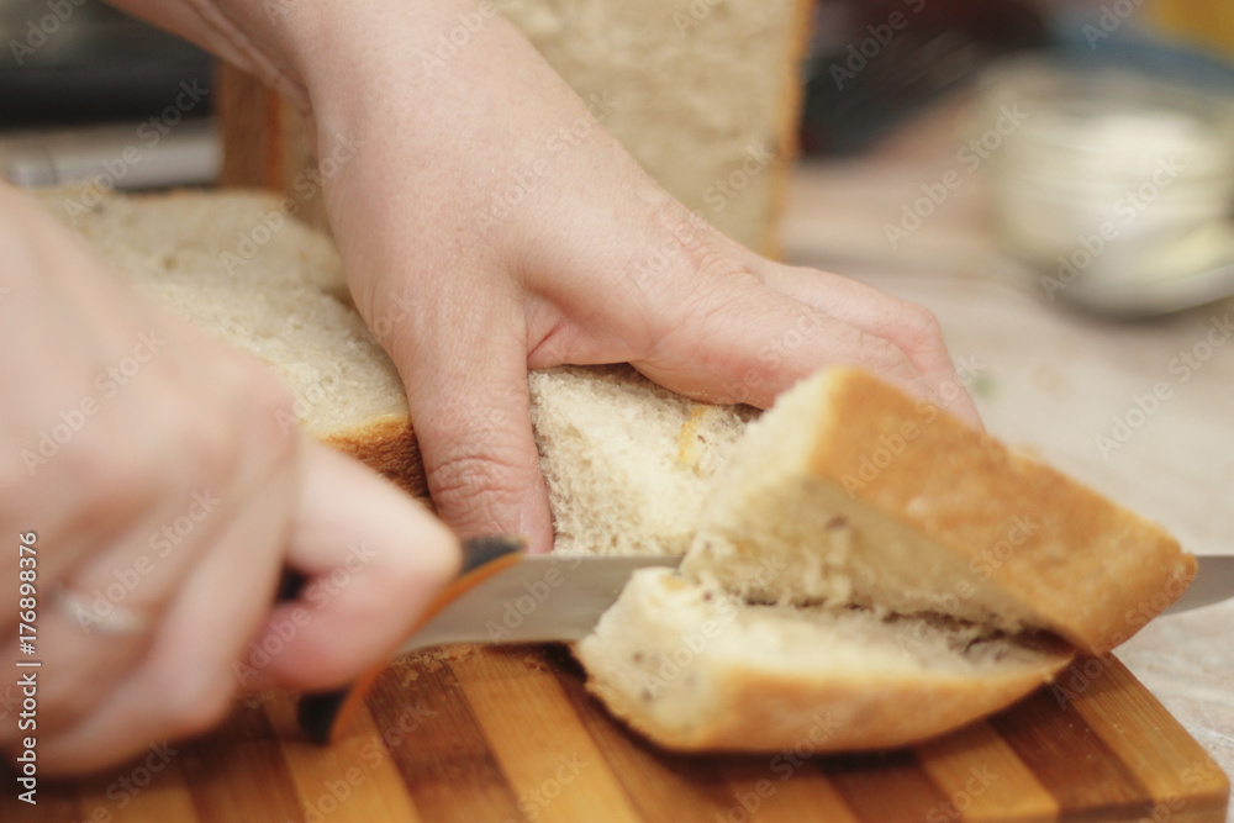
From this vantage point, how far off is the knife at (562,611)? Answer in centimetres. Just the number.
35.0
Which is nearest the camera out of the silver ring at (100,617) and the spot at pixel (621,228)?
silver ring at (100,617)
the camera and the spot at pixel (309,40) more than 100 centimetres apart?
no
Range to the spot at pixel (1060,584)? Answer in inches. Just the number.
13.6
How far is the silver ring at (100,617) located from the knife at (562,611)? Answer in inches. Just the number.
4.2
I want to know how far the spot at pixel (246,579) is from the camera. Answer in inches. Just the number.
11.3
